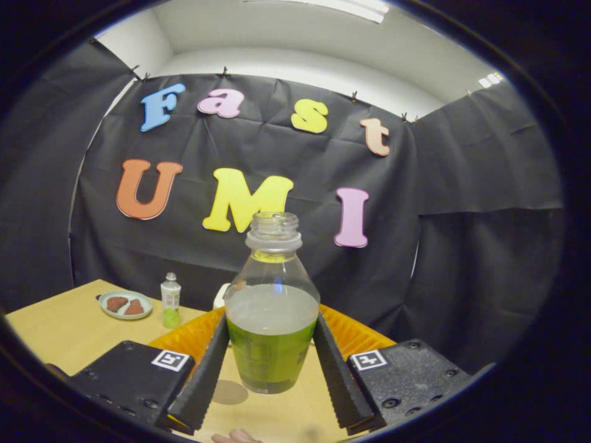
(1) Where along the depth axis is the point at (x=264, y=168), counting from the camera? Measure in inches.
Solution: Depth: 31.5 inches.
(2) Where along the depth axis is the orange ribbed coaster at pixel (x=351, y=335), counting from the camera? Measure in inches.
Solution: Depth: 3.7 inches.
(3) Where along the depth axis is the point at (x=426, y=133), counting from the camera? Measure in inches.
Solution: Depth: 35.6 inches.
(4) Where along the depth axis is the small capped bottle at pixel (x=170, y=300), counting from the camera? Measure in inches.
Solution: Depth: 17.8 inches.
